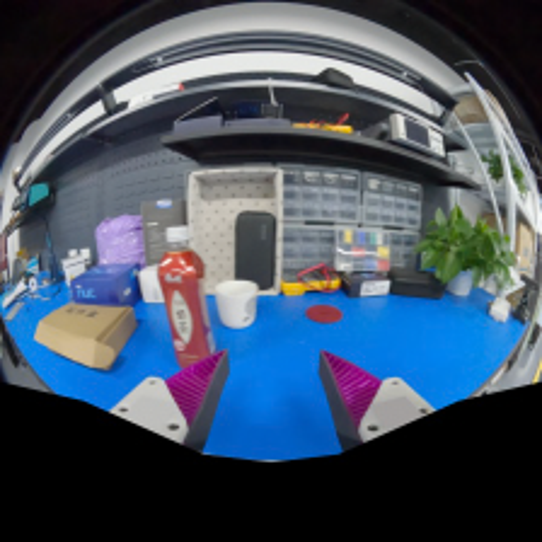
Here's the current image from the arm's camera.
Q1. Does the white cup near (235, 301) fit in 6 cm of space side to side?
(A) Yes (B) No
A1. B

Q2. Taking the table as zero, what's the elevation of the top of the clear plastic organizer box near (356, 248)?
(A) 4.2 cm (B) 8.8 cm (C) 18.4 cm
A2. C

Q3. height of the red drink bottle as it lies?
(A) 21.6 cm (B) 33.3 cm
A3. A

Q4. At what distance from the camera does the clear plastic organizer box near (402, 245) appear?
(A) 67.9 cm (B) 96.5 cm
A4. A

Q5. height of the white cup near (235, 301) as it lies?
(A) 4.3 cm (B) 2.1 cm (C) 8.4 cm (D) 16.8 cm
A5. C

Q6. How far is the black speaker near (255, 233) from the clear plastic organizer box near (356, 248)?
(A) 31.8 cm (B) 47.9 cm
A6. A

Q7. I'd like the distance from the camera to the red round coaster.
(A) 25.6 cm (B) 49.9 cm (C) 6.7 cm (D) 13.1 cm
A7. B

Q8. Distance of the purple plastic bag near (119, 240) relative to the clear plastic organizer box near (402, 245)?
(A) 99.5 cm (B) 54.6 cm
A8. A

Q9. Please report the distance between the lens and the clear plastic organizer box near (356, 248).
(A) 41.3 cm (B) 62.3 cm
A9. B

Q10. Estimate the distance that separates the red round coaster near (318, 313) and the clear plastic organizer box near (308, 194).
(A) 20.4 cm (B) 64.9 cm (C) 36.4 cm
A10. C

